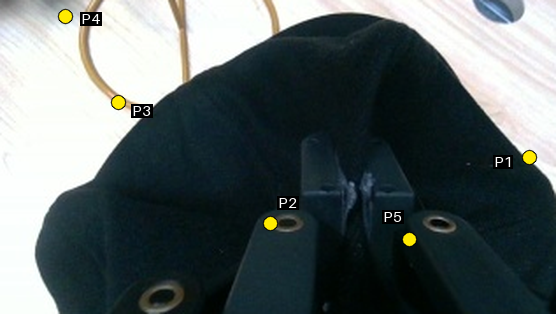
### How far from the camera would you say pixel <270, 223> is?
Pixel <270, 223> sits about 0.074 m away.

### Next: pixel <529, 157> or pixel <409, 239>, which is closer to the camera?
The closer one is pixel <409, 239>.

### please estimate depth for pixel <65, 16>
Maybe 0.322 m.

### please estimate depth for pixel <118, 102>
About 0.295 m.

